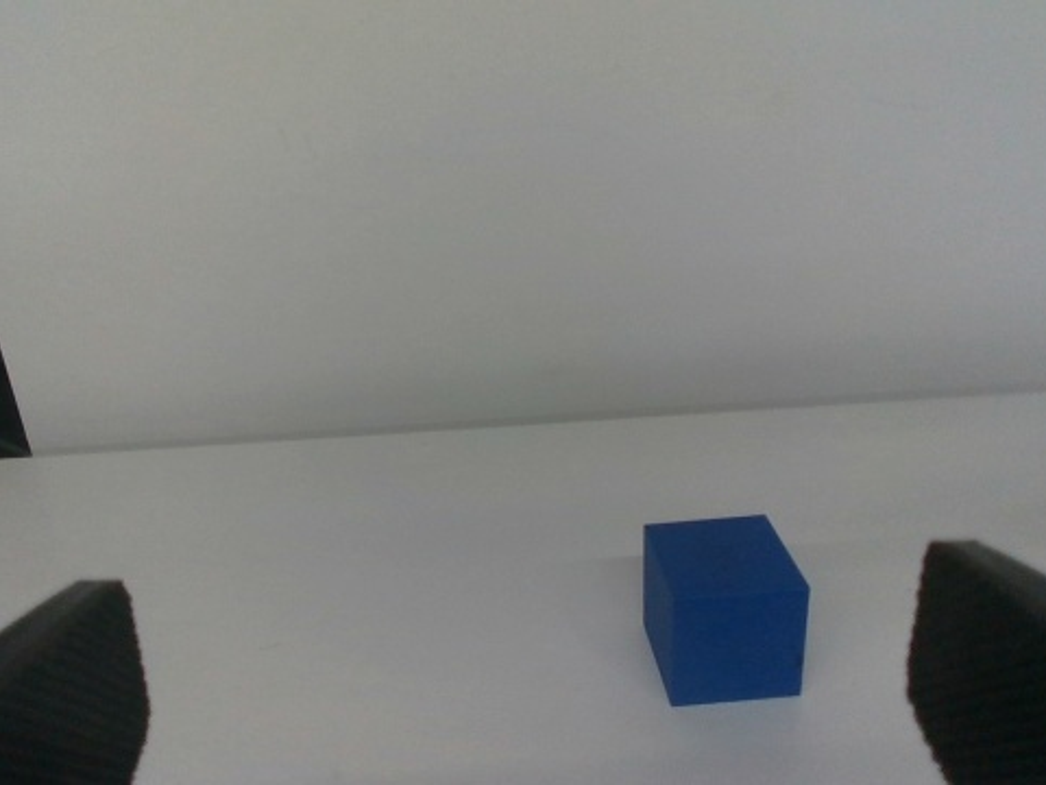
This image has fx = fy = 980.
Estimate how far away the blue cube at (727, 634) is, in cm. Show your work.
Real size: about 6.7 cm
Edge pixels: (718, 521), (733, 699)
Apparent size = sqrt((733 - 718)^2 + (699 - 521)^2) = 179 px
Distance = focal length * real size / apparent size = 980 * 6.7 / 179 = 36.7 cm
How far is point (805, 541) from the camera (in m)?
0.47
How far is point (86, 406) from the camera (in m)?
0.63
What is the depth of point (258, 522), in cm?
51.3
